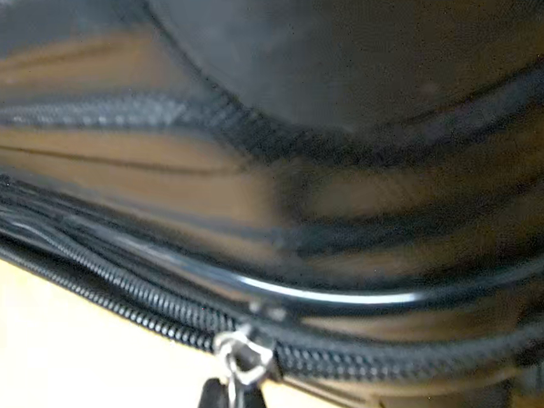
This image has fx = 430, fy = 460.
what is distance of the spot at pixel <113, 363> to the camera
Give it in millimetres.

218

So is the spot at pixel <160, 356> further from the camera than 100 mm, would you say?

yep

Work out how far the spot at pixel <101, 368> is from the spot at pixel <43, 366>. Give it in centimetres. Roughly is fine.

4

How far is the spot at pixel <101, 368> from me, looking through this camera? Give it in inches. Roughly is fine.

9

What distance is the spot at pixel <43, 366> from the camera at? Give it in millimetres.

233

